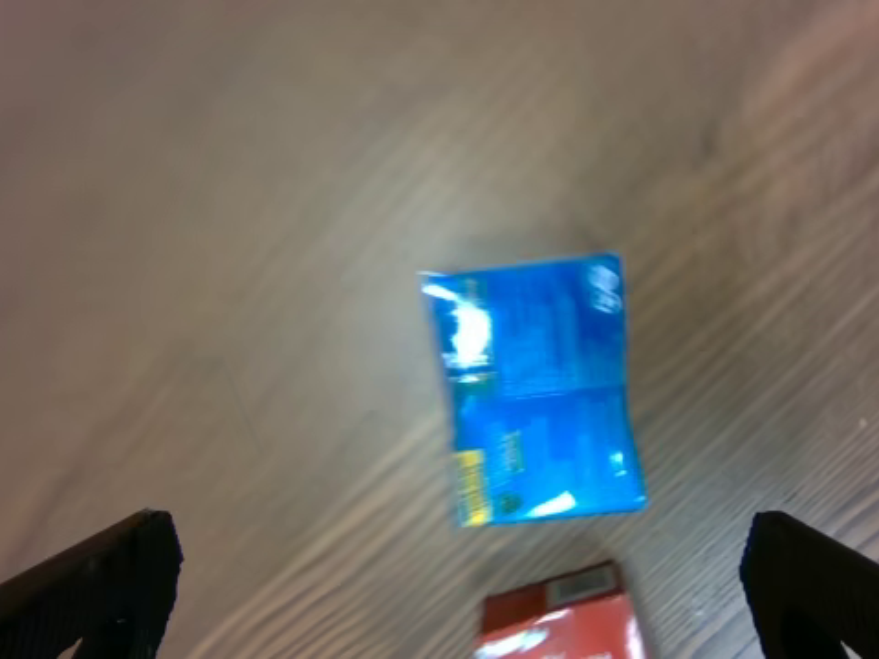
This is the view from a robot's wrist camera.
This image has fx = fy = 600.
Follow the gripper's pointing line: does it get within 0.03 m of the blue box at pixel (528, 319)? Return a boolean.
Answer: false
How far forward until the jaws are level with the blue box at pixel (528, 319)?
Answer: 15.9 cm
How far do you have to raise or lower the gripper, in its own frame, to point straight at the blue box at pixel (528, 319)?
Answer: down 3.1 cm
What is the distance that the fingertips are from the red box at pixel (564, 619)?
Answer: 19.7 cm
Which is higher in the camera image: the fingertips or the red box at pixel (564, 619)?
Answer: the fingertips
